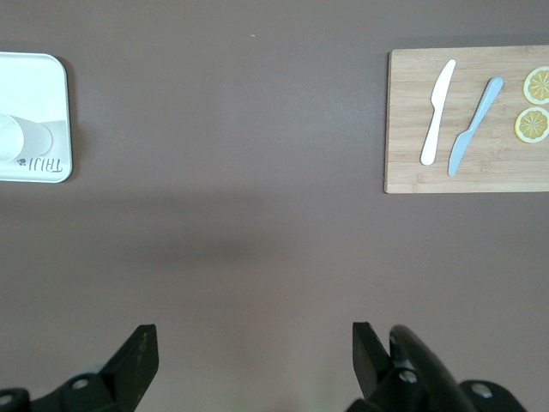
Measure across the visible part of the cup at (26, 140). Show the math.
True size ~ 6.1 cm
Endpoints: (26, 119), (26, 157)
Size in pixels = 157 - 119 = 38 px
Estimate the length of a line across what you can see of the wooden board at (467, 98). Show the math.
True size ~ 23.8 cm
Endpoints: (467, 48), (467, 191)
Size in pixels = 191 - 48 = 143 px
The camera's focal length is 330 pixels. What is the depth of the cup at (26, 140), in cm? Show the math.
Distance from the camera = focal length * true size / size in pixels = 330 * 6.1 / 38 = 53.0 cm
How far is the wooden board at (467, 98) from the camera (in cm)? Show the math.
Distance from the camera = focal length * true size / size in pixels = 330 * 23.8 / 143 = 54.9 cm
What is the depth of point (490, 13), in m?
0.54
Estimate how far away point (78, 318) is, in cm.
65.2
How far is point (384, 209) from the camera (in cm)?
60.0
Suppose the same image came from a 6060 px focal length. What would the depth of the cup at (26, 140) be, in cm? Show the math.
Distance from the camera = focal length * true size / size in pixels = 6060 * 6.1 / 38 = 972.8 cm
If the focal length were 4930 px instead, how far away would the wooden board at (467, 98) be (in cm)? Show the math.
Distance from the camera = focal length * true size / size in pixels = 4930 * 23.8 / 143 = 820.5 cm
